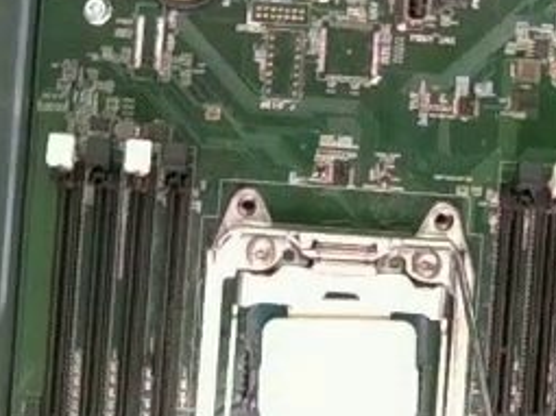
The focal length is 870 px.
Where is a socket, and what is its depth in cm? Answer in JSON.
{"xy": [339, 251], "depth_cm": 23.9}
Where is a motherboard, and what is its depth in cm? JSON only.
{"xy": [465, 64], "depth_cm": 24.7}
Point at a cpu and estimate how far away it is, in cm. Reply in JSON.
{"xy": [349, 386], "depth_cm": 23.7}
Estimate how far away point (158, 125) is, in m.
0.245
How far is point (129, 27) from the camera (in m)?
0.246
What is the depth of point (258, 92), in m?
0.246
